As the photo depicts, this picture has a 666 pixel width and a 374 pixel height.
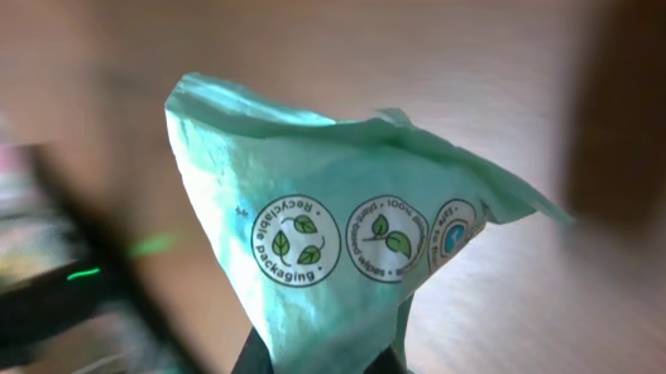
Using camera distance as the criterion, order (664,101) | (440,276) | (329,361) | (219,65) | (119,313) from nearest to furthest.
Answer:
(329,361) < (664,101) < (440,276) < (219,65) < (119,313)

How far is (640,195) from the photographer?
0.462ft

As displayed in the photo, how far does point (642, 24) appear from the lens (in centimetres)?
12.9

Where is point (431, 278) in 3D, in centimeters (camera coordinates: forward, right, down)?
(19.7, 4.6, 4.4)

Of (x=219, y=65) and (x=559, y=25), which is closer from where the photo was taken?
(x=559, y=25)

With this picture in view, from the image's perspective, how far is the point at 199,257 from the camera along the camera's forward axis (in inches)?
12.53

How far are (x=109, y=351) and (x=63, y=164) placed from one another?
8.37 inches

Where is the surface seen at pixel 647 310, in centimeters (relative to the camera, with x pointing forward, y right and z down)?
(14.8, 10.9, 4.3)

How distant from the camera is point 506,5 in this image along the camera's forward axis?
0.486ft

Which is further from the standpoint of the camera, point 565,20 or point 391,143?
point 565,20

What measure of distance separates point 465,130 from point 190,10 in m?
0.179

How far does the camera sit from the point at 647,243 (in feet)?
0.468

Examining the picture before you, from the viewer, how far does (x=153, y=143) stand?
0.312m

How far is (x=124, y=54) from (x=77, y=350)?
0.936ft

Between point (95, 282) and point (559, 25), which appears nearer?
point (559, 25)

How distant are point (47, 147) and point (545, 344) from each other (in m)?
0.522

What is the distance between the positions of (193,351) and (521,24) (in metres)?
0.367

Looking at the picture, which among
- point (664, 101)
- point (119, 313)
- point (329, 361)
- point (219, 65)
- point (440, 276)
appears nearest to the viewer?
point (329, 361)

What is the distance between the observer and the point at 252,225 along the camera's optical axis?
7.6 cm

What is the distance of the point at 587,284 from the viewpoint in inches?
6.20

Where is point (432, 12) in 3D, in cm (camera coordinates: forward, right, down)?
(16.3, 3.8, -6.7)

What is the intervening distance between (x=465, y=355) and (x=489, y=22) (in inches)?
5.75

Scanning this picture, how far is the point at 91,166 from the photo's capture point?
39.5 centimetres
